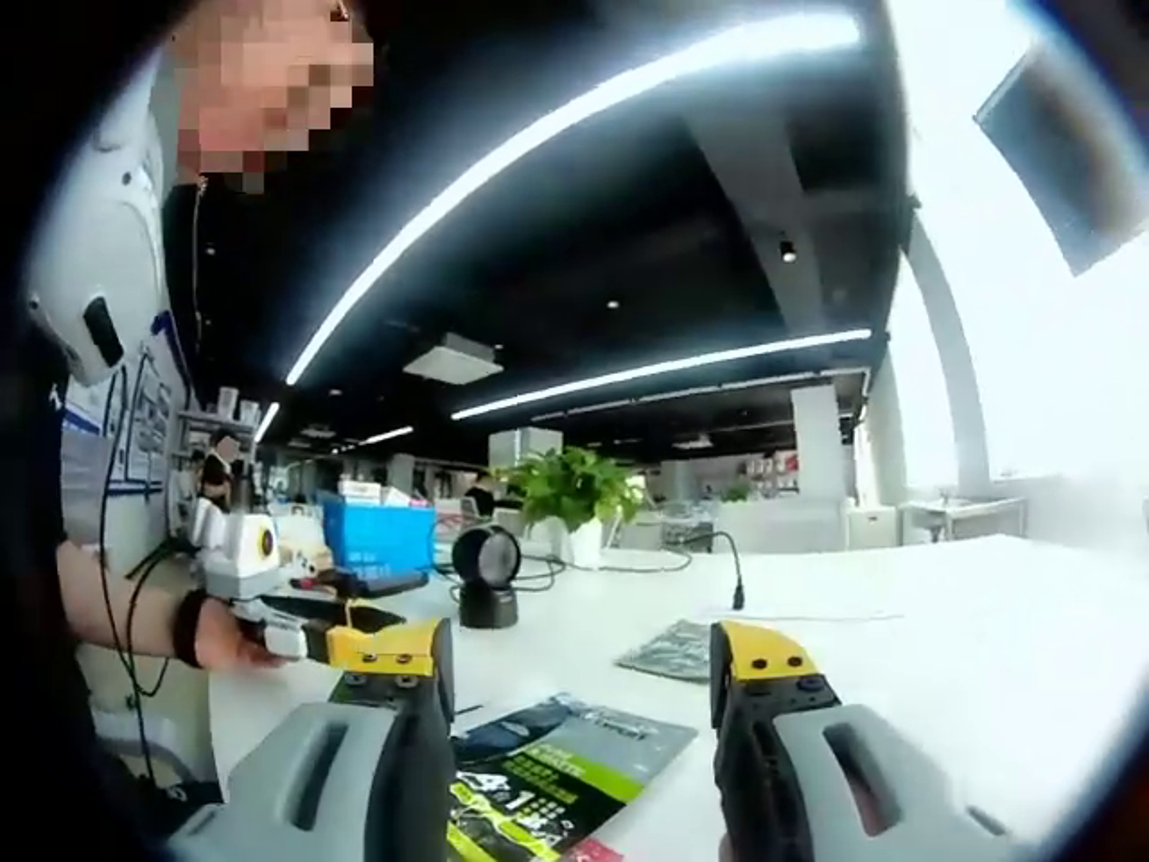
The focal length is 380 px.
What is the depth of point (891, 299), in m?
2.714
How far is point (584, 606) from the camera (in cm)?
56.2
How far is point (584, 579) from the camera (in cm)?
77.3
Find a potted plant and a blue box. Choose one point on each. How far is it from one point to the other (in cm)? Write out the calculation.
Potted plant: at (577, 489), depth ≈ 94.4 cm
Blue box: at (372, 539), depth ≈ 63.0 cm
Offset in the image plane ≈ 39.2 cm
Depth offset = 94.4 − 63.0 = 31.4 cm
Total distance = √(offset in the image plane² + depth offset²) = √(39.2² + 31.4²) = 50.2 cm
